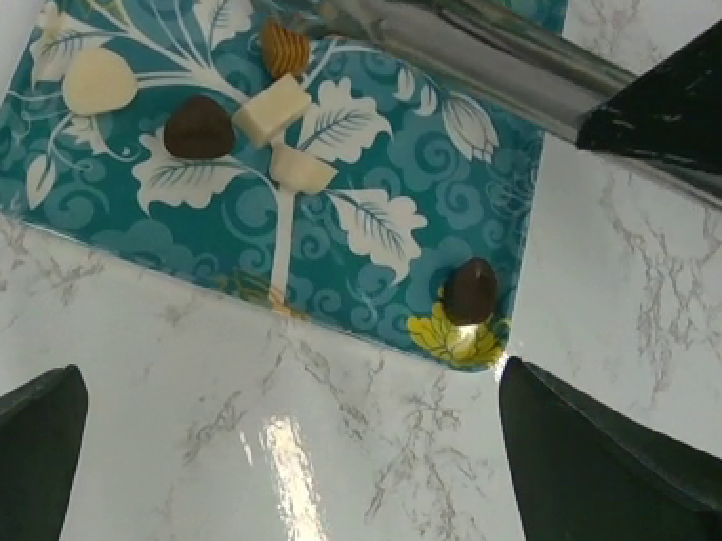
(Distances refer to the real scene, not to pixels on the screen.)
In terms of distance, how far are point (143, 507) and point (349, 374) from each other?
0.115 m

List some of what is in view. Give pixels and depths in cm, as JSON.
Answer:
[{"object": "white square", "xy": [271, 109], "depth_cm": 36.3}]

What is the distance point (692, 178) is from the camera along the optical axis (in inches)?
11.48

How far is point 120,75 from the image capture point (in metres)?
0.335

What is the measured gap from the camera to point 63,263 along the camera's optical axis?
1.072 ft

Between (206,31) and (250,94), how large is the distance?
0.128 ft

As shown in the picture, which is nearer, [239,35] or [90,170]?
[90,170]

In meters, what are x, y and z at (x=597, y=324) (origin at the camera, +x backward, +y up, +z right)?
(-0.432, -0.031, 0.132)

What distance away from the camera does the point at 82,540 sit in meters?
0.304

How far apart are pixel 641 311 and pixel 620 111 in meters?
0.201

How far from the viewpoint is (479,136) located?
16.73 inches

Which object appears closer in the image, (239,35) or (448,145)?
(239,35)

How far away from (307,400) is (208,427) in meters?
0.050

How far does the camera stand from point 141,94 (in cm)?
35.4

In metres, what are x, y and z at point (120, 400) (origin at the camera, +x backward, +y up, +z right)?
(-0.323, -0.058, -0.107)

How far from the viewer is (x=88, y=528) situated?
1.004 feet

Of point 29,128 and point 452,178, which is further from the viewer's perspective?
point 452,178

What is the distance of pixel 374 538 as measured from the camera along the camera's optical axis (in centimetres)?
35.4
